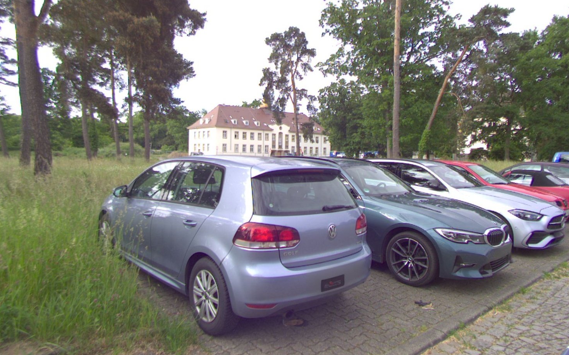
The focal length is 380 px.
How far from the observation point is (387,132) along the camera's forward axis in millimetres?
52726

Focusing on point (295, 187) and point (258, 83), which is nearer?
point (295, 187)

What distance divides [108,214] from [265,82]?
5672 centimetres

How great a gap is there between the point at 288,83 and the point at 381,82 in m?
18.7

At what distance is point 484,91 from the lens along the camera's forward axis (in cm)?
4786

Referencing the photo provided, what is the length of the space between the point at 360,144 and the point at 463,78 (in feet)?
93.8

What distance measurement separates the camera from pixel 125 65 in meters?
9.88

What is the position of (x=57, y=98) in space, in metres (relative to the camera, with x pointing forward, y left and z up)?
(10.38, 6.33, 2.11)

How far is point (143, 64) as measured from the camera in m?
8.76

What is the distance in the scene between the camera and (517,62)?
57.8 metres

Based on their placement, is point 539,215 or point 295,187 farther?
point 539,215

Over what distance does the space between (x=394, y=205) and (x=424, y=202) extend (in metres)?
0.37

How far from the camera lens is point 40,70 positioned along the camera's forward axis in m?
10.7

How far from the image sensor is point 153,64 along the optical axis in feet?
27.2

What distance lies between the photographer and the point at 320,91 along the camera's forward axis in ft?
261

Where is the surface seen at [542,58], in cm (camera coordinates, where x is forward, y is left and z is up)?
(5160, -3413, 1532)

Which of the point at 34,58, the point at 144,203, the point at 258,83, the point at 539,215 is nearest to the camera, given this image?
the point at 144,203

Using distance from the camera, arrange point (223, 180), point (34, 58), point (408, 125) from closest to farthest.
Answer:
point (223, 180), point (34, 58), point (408, 125)

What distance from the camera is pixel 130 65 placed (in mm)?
9854

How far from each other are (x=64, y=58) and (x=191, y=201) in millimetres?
8210

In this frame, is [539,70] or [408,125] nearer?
[408,125]

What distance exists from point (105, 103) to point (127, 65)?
1.18 metres

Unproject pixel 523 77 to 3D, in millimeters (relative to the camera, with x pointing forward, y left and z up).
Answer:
(54679, -33440, 13568)
